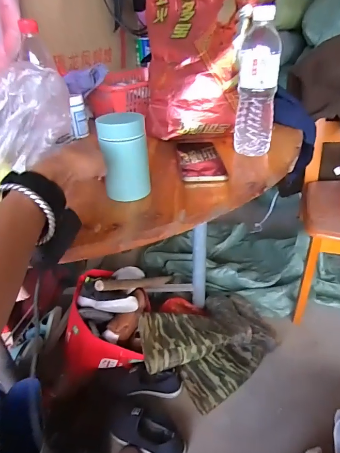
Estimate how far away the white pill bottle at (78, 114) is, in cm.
75.7
